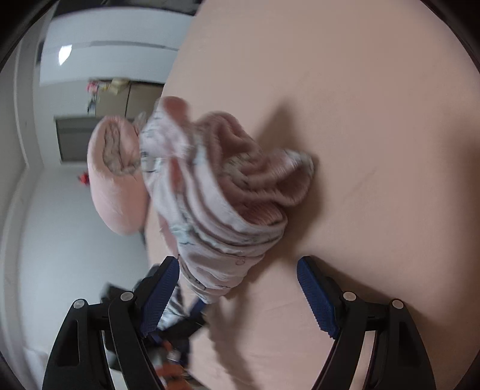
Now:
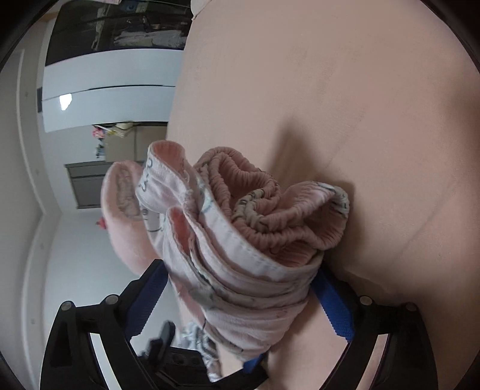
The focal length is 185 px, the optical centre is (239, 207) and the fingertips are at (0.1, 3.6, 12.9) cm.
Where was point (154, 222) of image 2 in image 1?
[150, 164]
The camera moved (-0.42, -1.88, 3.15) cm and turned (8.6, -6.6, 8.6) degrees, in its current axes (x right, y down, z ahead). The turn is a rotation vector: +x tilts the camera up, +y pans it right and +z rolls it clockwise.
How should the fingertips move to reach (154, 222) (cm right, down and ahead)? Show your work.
Same point in image 1: (150, 164)
Lens distortion: too large to triangulate
Depth by eye ≈ 11.4 cm
Right of the camera ≈ -5.7 cm
Down from the camera ≈ 1.0 cm
From the fingertips = (right, down, depth) - fingertips = (-5.7, 1.0, 11.4) - (0.1, 3.6, 12.9) = (-5.8, -2.6, -1.5) cm
Between the fingers? no
